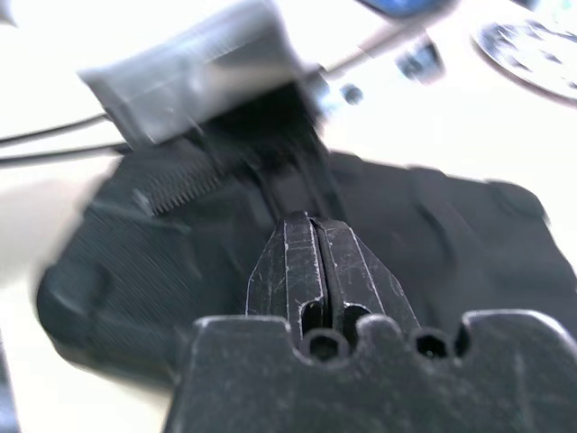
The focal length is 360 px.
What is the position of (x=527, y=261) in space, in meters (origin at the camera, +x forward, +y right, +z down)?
(0.186, 0.127, 0.025)

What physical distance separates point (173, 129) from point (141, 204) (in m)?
0.09

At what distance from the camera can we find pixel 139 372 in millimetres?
135

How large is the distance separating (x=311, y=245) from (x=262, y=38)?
0.05 metres

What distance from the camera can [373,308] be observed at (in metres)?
0.06

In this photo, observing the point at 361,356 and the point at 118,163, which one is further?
the point at 118,163

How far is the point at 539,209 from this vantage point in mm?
212

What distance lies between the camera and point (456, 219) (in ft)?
0.70

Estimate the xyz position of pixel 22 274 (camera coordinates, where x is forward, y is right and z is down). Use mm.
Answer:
(186, -139, 33)

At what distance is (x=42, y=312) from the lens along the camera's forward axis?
15.1cm

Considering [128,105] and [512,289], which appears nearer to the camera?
[128,105]

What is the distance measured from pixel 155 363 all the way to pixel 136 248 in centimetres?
4.7

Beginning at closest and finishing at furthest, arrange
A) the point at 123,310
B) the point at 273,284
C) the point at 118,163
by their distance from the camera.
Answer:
1. the point at 273,284
2. the point at 123,310
3. the point at 118,163

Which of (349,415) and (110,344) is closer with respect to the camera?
(349,415)

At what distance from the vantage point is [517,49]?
406 millimetres

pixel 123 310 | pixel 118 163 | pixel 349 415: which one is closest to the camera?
pixel 349 415

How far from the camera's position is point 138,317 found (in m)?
0.14

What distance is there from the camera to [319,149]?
0.444ft

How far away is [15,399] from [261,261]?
0.15 m

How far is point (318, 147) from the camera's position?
0.13 m

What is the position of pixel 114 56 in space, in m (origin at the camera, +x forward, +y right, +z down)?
(0.067, -0.032, -0.030)

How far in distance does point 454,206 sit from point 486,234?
28mm

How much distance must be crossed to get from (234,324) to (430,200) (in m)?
0.20
